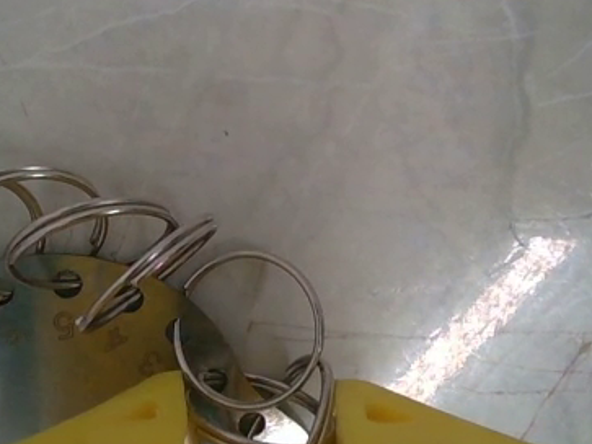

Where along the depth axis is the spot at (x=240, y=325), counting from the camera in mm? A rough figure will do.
100 mm
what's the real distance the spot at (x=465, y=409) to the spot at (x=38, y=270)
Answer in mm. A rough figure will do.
73 mm
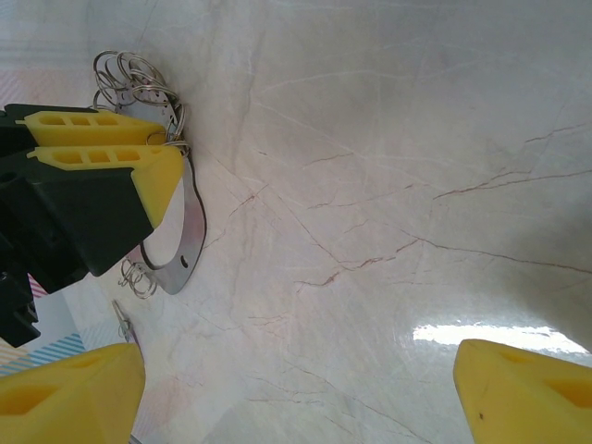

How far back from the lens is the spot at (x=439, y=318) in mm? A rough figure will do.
120 mm
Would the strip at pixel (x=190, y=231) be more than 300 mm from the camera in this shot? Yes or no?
no
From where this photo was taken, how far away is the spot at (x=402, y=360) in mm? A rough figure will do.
136 mm
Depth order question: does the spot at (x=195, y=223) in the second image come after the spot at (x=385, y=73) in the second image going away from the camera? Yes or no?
yes
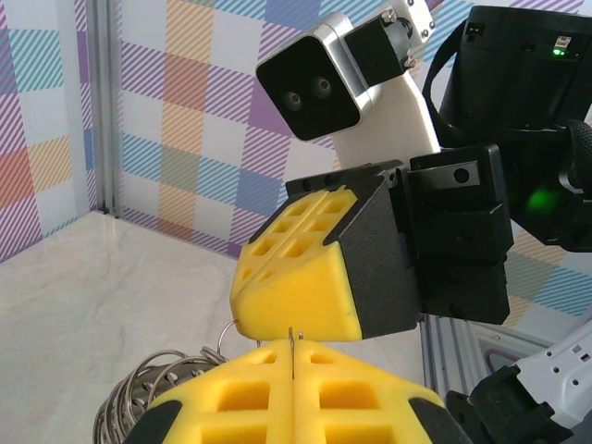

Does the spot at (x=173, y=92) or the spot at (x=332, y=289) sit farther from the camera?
the spot at (x=173, y=92)
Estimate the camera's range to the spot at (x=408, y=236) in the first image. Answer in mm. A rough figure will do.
103 mm
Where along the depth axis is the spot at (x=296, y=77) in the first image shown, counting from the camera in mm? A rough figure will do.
93 mm
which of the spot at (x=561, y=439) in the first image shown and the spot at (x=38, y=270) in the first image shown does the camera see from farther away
the spot at (x=561, y=439) in the first image shown
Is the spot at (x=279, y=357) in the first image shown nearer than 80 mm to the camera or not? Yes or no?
no
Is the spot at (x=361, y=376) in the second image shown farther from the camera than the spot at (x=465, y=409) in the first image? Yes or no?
yes
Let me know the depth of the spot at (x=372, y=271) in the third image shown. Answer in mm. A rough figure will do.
123 mm
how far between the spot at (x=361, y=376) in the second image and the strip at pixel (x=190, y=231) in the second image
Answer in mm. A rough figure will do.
130 mm
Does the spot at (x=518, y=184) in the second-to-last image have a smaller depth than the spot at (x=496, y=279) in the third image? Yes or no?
yes
